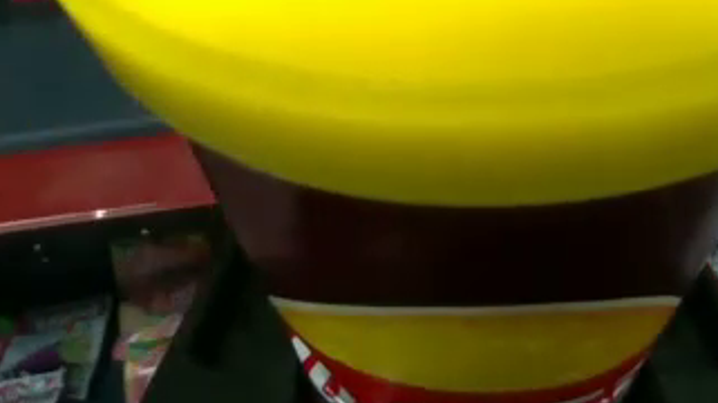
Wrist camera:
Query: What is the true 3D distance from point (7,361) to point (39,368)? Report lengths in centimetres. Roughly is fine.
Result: 4cm.
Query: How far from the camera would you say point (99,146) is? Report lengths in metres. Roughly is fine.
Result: 0.37m.
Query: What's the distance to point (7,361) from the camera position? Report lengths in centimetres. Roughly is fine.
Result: 78cm.
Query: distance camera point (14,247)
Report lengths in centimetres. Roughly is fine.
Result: 82cm.
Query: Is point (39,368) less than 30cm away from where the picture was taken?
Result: No.
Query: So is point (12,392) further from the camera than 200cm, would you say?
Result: No.
